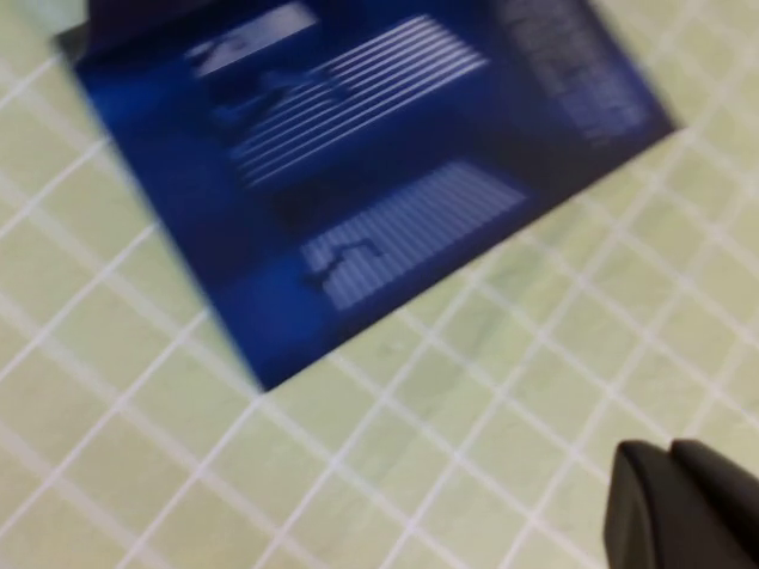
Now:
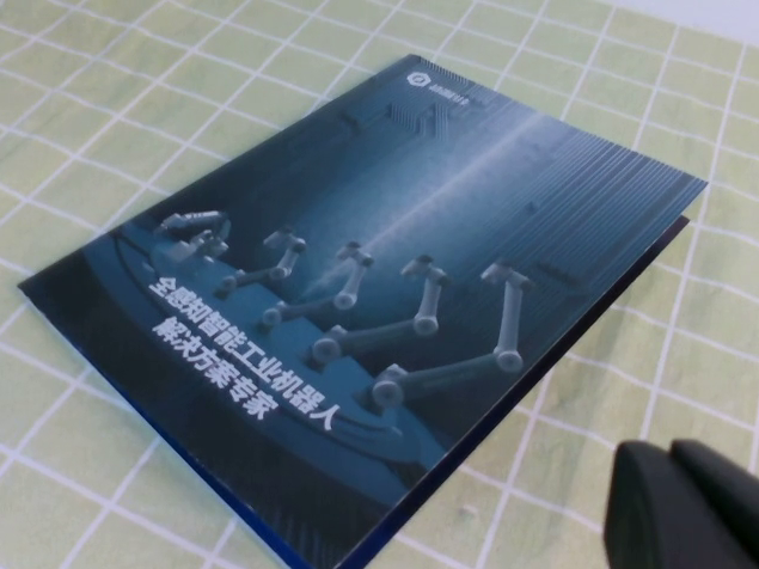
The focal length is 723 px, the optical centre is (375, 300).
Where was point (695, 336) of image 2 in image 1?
[631, 243]
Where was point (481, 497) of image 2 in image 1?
[407, 338]
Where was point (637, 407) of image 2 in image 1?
[558, 294]
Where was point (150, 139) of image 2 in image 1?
out of view
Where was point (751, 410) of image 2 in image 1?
[650, 318]
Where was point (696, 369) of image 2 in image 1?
[619, 273]
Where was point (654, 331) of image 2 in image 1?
[599, 231]
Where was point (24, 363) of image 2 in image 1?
[37, 125]
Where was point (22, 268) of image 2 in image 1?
[41, 23]
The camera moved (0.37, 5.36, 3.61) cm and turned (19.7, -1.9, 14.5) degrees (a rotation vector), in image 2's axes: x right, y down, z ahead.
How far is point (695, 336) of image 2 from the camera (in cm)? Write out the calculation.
Match in image 1: (631, 243)
Lens distortion: small
With the camera's turn undone = (631, 243) rotated by (-19.7, 1.9, -14.5) degrees = (672, 425)
Disparity in y = 425 - 336 = 89 px
Pixels from centre = 425 - 300 = 125 px
Depth = (focal length * move down - pixels from centre * move ahead) / disparity = (723 * 5.36 - 125 * 3.61) / 89 = (3875.28 - 451.25) / 89 = 3424.03 / 89 = 38.5 cm
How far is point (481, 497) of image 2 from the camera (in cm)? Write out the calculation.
Match in image 1: (407, 338)
Lens distortion: small
With the camera's turn undone = (407, 338) rotated by (-19.7, 1.9, -14.5) degrees = (477, 586)
Disparity in y = 586 - 497 = 89 px
Pixels from centre = 586 - 300 = 286 px
Depth = (focal length * move down - pixels from centre * move ahead) / disparity = (723 * 5.36 - 286 * 3.61) / 89 = (3875.28 - 1032.46) / 89 = 2842.82 / 89 = 31.9 cm
